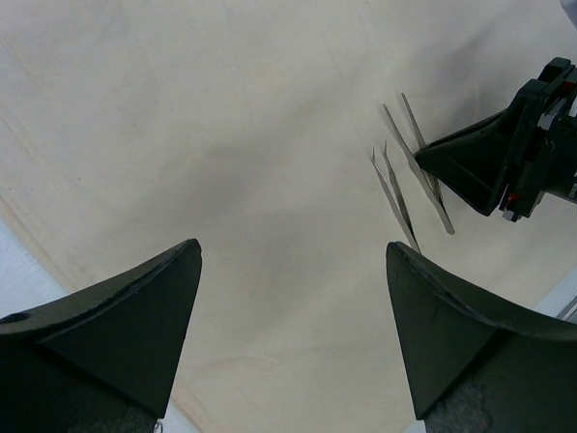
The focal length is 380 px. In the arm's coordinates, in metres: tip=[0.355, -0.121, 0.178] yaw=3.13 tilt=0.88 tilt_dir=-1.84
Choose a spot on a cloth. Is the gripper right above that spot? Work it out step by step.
Cloth: at (181, 103)
Where the gripper would land: (243, 217)
Offset right in the image ≈ -0.048 m
Offset up in the image ≈ 0.085 m
Image right, in the arm's axes = (cos(yaw), sin(yaw)) = (cos(3.13), sin(3.13)) = (-1.000, 0.012)
Image up, in the arm's axes = (-sin(yaw), cos(yaw)) = (-0.012, -1.000)
Move = offset right * image right + offset up * image up = -0.048 * (-1.000, 0.012) + 0.085 * (-0.012, -1.000) = (0.047, -0.086) m
Goal = tip + move = (0.355, -0.121) + (0.047, -0.086) = (0.402, -0.207) m
Length of the move = sqrt(0.047^2 + (-0.086)^2) = 0.098 m
Lined up (within 0.02 m)? 0.098 >= 0.02, so no
